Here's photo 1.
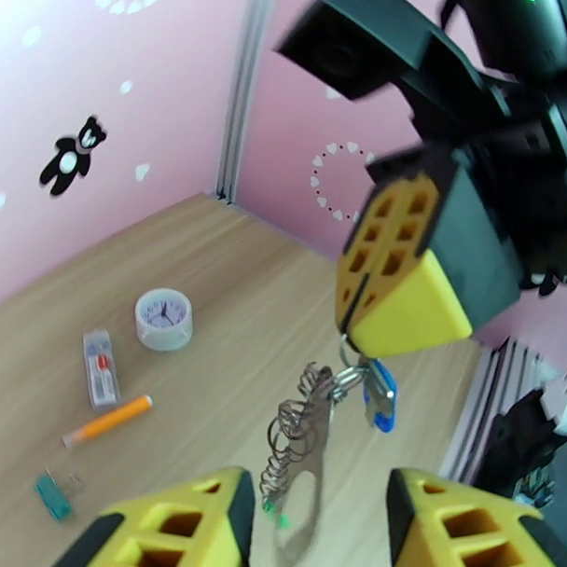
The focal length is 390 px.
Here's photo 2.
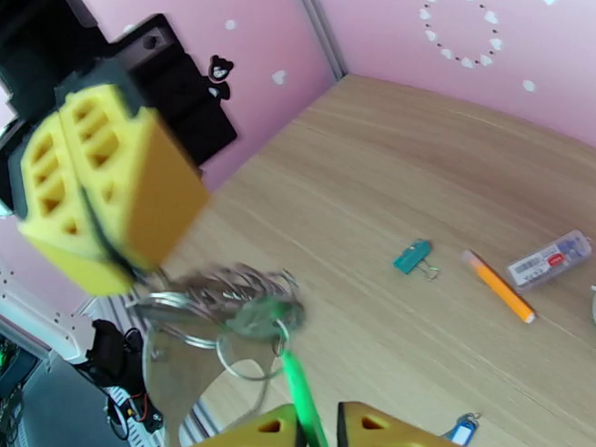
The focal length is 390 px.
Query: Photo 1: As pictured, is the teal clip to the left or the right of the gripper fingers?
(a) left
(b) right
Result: a
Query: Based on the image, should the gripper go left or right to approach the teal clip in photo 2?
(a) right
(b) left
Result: a
